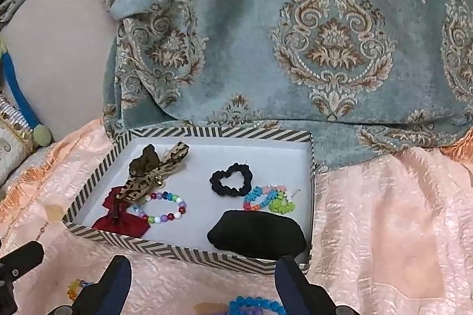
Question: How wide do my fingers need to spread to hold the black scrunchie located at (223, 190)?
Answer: about 0.059 meters

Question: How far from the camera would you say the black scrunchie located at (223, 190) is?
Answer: about 0.354 meters

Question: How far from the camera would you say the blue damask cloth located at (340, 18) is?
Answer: about 0.302 meters

